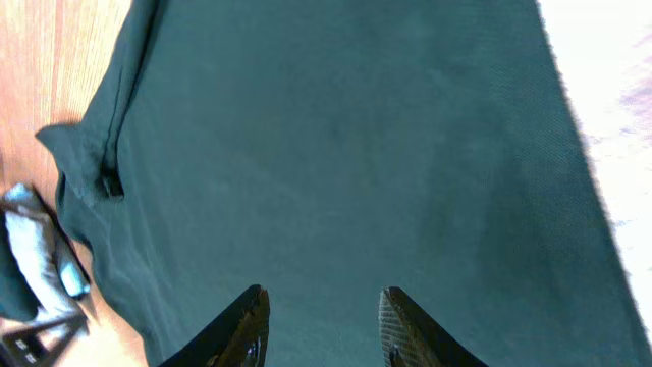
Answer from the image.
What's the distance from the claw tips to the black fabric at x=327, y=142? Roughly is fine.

~11 cm.

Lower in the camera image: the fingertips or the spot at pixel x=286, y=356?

The spot at pixel x=286, y=356.

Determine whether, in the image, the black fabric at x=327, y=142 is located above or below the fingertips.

Above.

